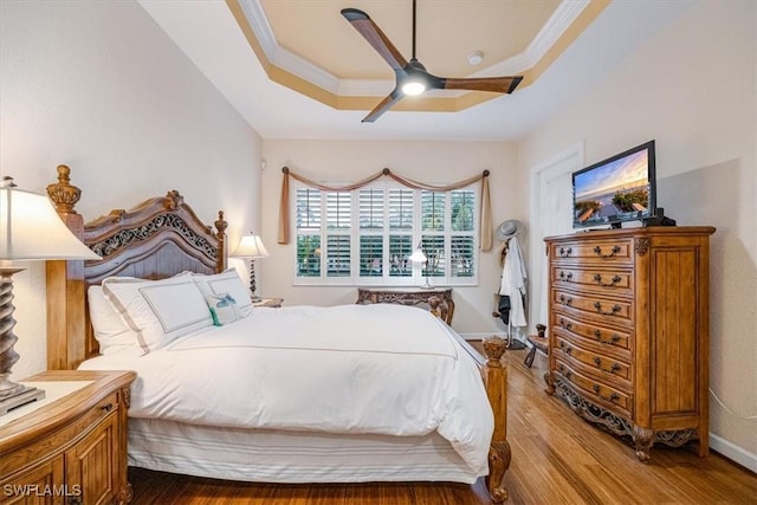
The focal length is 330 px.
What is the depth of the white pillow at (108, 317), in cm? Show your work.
Endpoints: (98, 285), (120, 353)
Actual span ~ 36.7 cm
Span in the image = sqrt((120 - 98)**2 + (353 - 285)**2) = 71 px
Distance from the camera = focal length * actual span / span in the image = 330 * 36.7 / 71 = 170.6 cm
